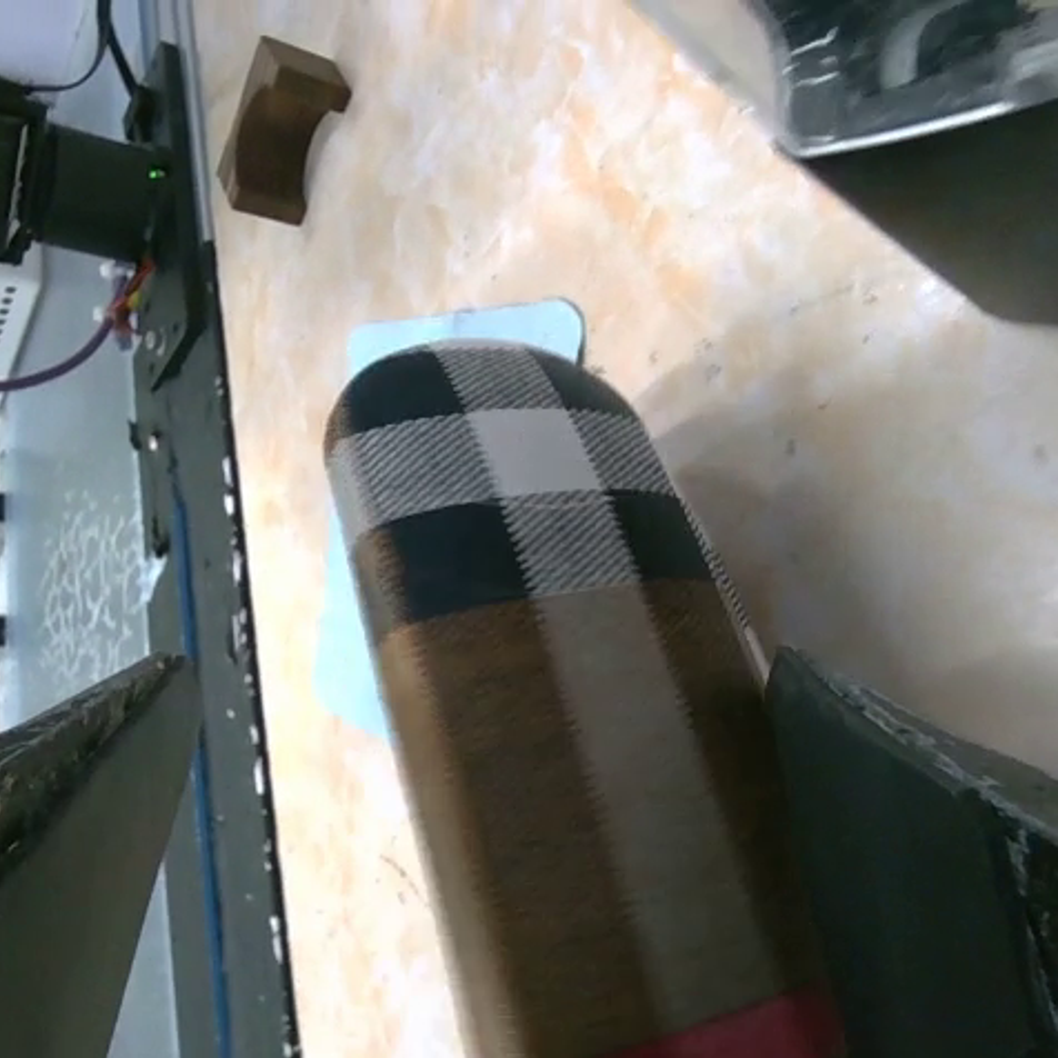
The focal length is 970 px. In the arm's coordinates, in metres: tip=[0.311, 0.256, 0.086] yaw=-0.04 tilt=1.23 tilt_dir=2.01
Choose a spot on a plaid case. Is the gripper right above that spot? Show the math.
Plaid case: at (565, 712)
Spot straight below the gripper: (482, 672)
Error right in the image ≈ 0.019 m
Error up in the image ≈ -0.005 m
Image right, in the arm's axes = (cos(yaw), sin(yaw)) = (cos(-0.04), sin(-0.04)) = (0.999, -0.040)
Image up, in the arm's axes = (-sin(yaw), cos(yaw)) = (0.040, 0.999)
Move = error right × image right + error up × image up = 0.019 × (0.999, -0.040) + (-0.005) × (0.040, 0.999) = (0.019, -0.006) m
Target = tip + move = (0.311, 0.256) + (0.019, -0.006) = (0.330, 0.250) m
Length of the move = √(0.019² + (-0.006)²) = 0.01992 m
Lined up (within 0.02 m)? 0.01992 < 0.02, so yes
